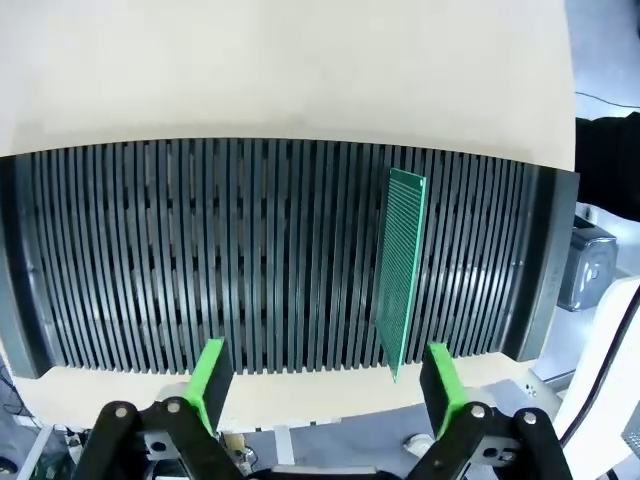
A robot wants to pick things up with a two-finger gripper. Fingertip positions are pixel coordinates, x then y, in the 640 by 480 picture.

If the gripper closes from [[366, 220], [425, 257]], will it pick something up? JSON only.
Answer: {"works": true}

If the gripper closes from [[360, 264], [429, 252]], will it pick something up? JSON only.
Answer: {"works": true}

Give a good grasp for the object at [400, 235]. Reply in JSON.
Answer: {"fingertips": [[373, 252], [416, 273]]}

